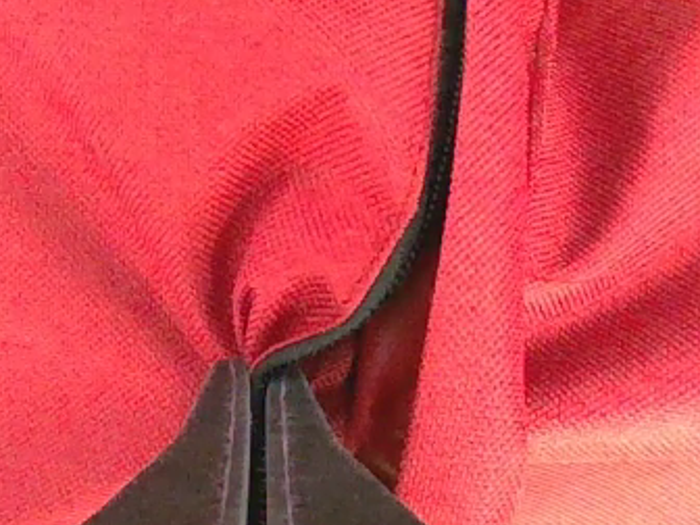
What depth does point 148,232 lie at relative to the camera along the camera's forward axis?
0.162m

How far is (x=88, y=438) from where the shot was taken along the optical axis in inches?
6.60

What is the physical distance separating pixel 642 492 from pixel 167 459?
116 mm

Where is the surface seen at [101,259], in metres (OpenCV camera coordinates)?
(-0.048, -0.001, 0.168)

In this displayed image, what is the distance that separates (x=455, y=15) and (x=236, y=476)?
0.094 m

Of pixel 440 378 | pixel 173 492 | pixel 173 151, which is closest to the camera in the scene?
pixel 173 492

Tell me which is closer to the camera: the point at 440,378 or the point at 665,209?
the point at 440,378

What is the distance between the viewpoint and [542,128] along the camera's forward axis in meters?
0.170

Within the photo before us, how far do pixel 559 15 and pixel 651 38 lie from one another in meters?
0.018

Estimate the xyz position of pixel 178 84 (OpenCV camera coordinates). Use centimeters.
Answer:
(-3.2, -3.2, 16.2)

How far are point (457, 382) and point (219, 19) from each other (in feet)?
0.255

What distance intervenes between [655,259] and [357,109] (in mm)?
58

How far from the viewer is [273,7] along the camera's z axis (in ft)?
0.528

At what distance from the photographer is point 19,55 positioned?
0.169 metres

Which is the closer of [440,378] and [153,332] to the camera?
[440,378]

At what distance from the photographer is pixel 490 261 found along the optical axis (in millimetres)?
144

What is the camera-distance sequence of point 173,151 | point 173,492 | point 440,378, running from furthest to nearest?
point 173,151, point 440,378, point 173,492

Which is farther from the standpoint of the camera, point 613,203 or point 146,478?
point 613,203

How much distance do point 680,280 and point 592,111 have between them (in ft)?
0.116

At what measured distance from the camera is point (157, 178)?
0.160 meters

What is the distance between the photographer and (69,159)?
0.169 m

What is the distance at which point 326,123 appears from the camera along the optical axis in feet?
0.510

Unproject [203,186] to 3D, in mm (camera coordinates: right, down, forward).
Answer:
(-26, -13, 158)
